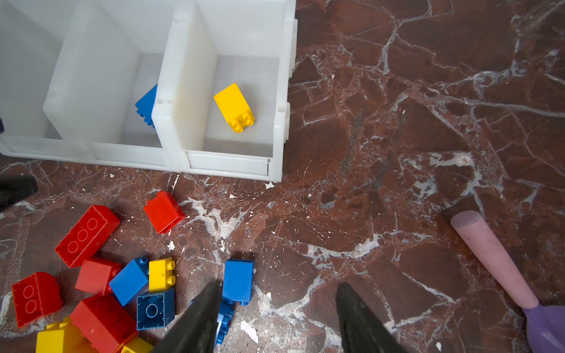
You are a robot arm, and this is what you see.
In a straight line, how far is the red lego @ (x=81, y=243) from the fingertips?
Answer:
Roughly 0.276 metres
how far forward must the claw go to be level with the blue lego @ (x=130, y=283)
Answer:
Roughly 0.096 metres
What translation of the gripper, in its own frame, lands the fingertips on the yellow lego @ (x=230, y=101)?
Answer:
Left by 0.051 metres, then up by 0.056 metres, then forward by 0.193 metres
Before grasping the blue lego @ (x=130, y=283), should you move the gripper right?
Answer:
No
